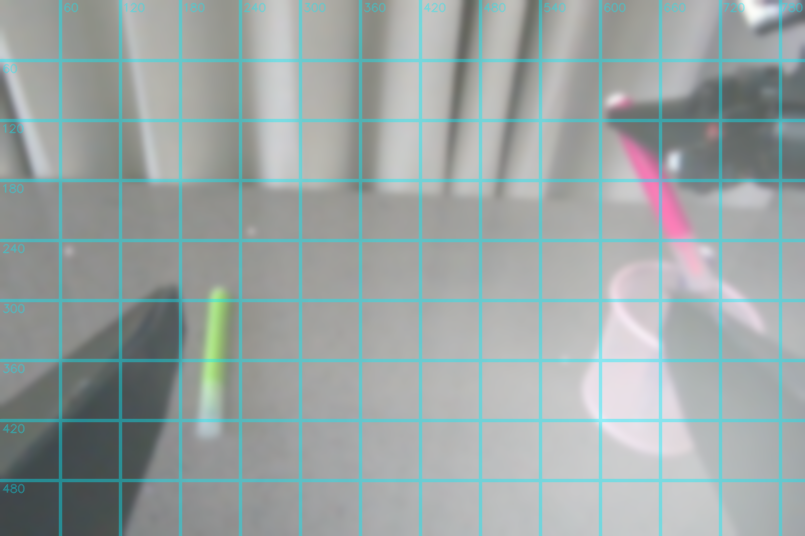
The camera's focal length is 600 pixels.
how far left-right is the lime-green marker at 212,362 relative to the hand For the lime-green marker at 212,362: 118 millimeters left.
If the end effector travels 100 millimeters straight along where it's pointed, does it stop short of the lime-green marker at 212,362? Yes.
